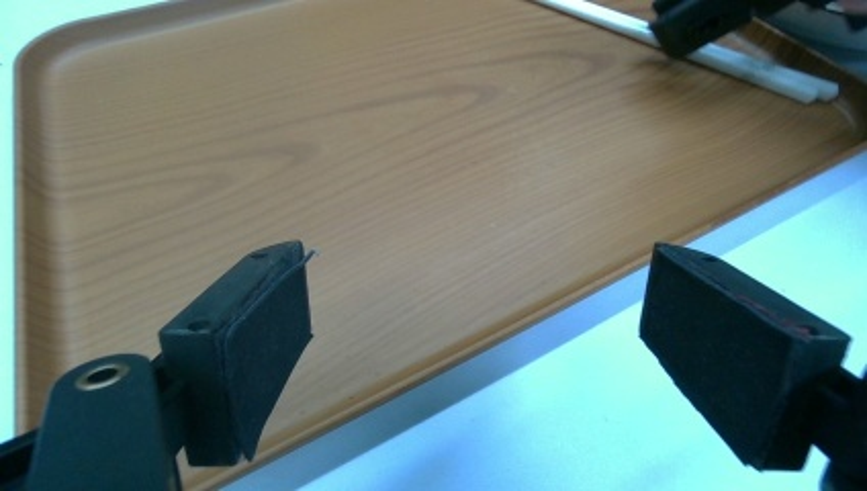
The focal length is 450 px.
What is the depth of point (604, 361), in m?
0.154
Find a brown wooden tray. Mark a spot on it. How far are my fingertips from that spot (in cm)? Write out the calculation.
Where the fingertips would meet: pixel (471, 275), depth ≈ 11.4 cm
Brown wooden tray: pixel (477, 146), depth ≈ 21.0 cm
Forward = object depth − fingertip depth = 21.0 − 11.4 = 9.6 cm
Right of the fingertips ≈ 1.1 cm
Down from the fingertips ≈ -5.5 cm
Straight-line distance = √(forward² + right² + down²) = √(9.6² + 1.1² + (-5.5)²) = 11.1 cm
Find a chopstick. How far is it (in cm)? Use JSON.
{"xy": [784, 80], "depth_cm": 23.4}
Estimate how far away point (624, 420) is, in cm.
14.3
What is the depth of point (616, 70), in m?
0.246
